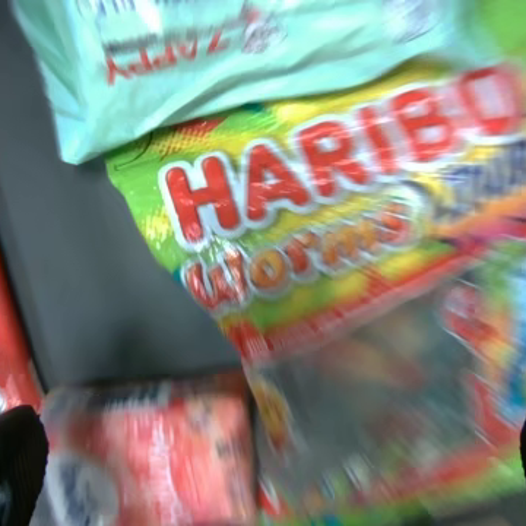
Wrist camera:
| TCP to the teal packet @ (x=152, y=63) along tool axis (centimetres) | 7 |
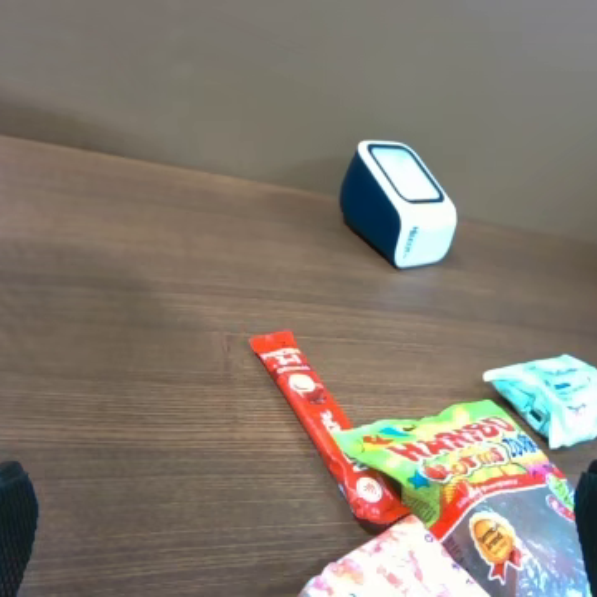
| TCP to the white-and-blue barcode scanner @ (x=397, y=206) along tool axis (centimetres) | 44 |
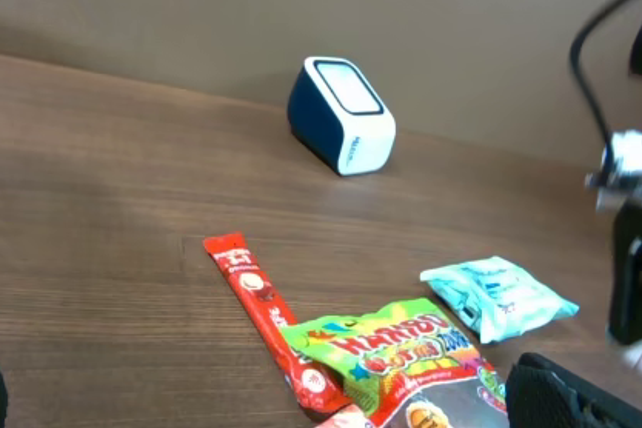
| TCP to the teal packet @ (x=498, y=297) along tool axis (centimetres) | 25 |
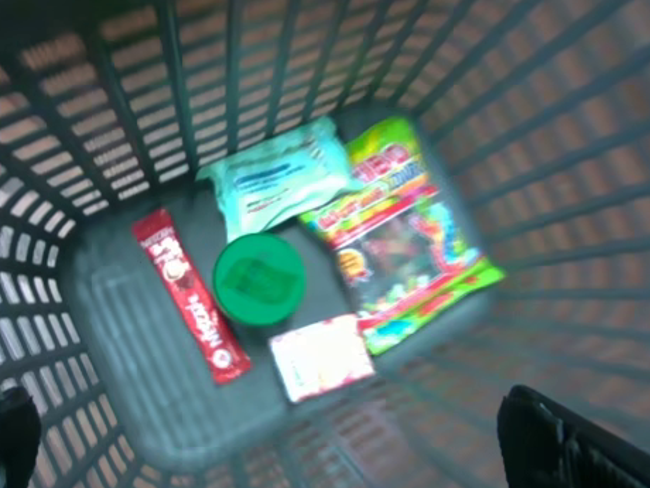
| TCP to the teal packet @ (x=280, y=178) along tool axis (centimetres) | 31 |
